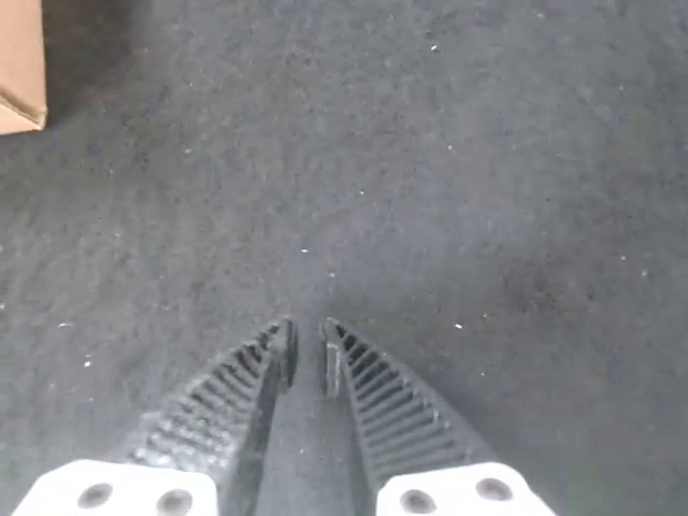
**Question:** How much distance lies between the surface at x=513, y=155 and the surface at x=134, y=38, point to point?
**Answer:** 125 mm

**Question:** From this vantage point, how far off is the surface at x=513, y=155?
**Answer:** 142 mm

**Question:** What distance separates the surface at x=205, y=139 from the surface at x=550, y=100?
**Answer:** 102 mm

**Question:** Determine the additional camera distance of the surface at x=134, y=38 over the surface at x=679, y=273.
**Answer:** 26 mm

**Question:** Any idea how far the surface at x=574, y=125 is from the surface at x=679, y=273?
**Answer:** 50 mm

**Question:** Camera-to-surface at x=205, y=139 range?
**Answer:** 146 mm

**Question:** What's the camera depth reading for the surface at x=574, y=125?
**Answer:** 141 mm

